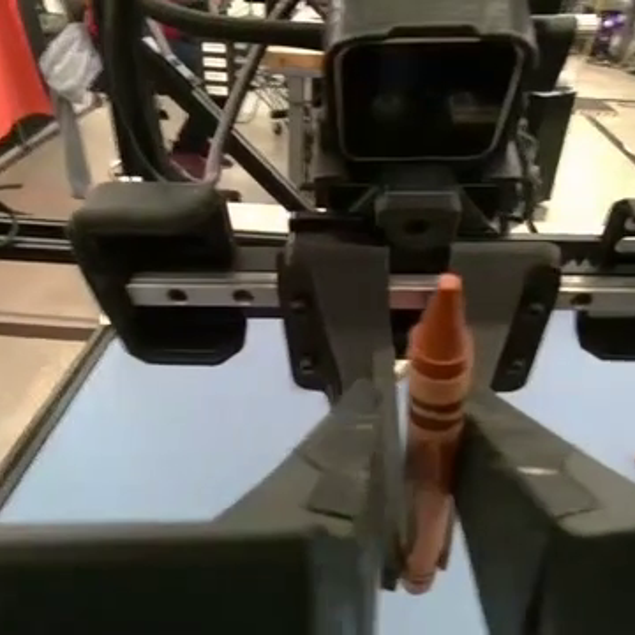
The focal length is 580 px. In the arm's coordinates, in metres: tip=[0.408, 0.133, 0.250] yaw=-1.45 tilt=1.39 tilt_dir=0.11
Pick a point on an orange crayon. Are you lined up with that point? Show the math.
Orange crayon: pixel (440, 346)
Going straight down, the gripper lands: below the picture
Offset right in the picture ≈ 0.001 m
Offset up in the picture ≈ -0.013 m (measured in the arm's xy plane; from this camera angle, the point appears above the landing spot)
Picture right, in the arm's axes = (cos(yaw), sin(yaw)) = (cos(-1.45), sin(-1.45)) = (0.121, -0.993)
Picture up, in the arm's axes = (-sin(yaw), cos(yaw)) = (0.993, 0.121)
Move = offset right × picture right + offset up × picture up = 0.001 × (0.121, -0.993) + (-0.013) × (0.993, 0.121) = (-0.013, -0.003) m
Target = tip + move = (0.408, 0.133) + (-0.013, -0.003) = (0.395, 0.130) m
Length of the move = √((-0.013)² + (-0.003)²) = 0.013 m
Lined up (within 0.02 m)? 0.013 < 0.02, so yes
